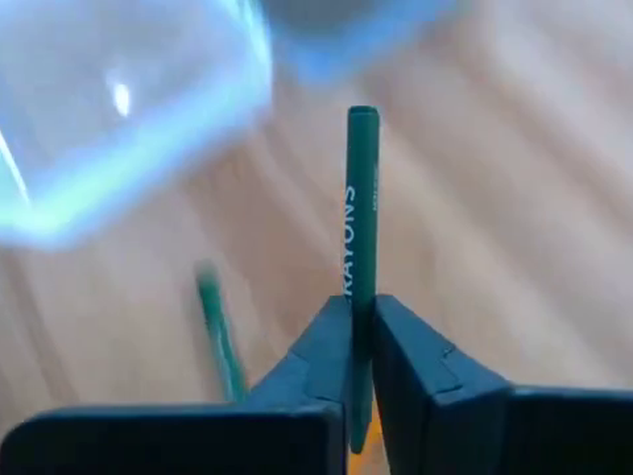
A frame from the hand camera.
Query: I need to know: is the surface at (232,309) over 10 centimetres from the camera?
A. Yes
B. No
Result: A
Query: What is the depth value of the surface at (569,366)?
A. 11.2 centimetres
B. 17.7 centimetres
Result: B
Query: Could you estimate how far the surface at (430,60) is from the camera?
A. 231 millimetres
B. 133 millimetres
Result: A
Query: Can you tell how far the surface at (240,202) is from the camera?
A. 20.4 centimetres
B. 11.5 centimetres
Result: A
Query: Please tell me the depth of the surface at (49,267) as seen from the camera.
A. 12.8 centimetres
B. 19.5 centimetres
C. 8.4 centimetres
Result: B
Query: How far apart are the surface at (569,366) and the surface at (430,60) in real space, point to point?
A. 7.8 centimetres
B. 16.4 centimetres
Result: B
